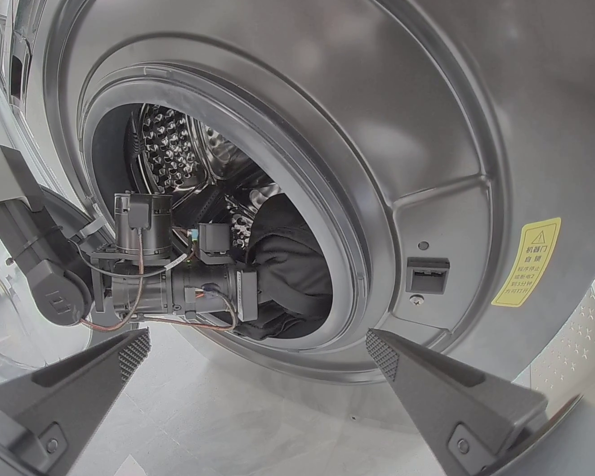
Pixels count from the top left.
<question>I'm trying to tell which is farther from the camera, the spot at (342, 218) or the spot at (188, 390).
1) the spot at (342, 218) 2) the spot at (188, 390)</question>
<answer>2</answer>
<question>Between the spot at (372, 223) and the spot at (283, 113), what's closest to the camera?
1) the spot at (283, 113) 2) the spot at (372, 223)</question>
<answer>1</answer>
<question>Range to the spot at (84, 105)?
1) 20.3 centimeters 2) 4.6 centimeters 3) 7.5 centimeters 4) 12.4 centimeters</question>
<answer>4</answer>
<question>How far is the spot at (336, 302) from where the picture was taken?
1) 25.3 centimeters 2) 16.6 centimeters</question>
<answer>2</answer>
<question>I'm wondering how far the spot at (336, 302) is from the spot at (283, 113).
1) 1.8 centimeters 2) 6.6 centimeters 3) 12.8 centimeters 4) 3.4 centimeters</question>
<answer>3</answer>
